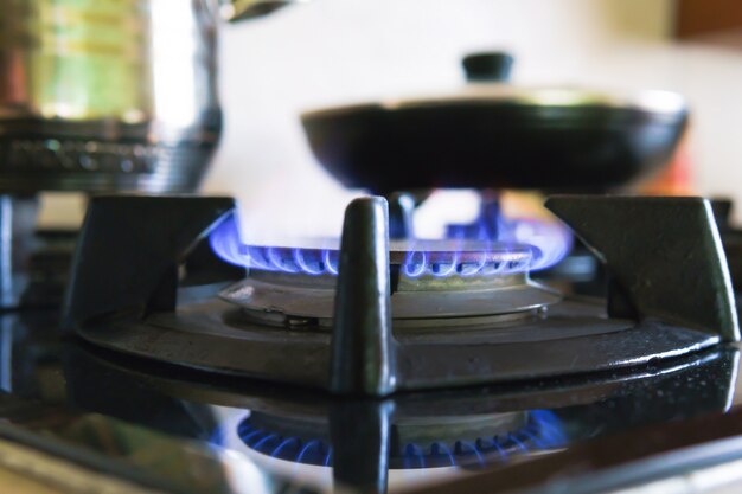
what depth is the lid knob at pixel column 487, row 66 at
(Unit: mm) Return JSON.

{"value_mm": 835}

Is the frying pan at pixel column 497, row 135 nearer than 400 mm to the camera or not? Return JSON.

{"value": false}

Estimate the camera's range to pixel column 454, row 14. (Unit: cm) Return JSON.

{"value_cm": 109.5}

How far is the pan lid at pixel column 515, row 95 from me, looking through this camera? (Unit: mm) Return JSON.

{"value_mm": 747}

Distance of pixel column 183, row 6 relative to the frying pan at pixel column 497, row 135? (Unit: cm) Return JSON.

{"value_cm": 19.8}

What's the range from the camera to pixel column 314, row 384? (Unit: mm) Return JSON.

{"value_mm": 485}

